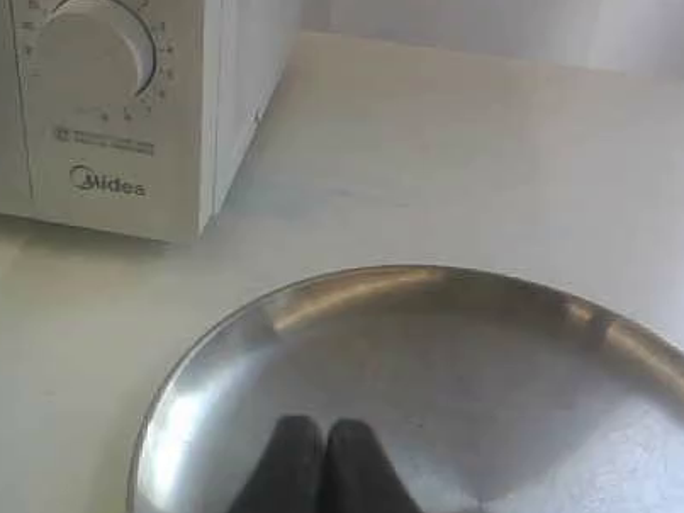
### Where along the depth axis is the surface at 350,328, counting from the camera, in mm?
386 millimeters

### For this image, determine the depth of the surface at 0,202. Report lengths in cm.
41.2 centimeters

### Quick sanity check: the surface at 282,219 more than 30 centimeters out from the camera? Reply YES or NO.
YES

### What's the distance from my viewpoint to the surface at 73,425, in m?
0.339 meters

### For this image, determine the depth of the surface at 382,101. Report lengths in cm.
63.7 centimeters

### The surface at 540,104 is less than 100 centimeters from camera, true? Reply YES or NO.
YES

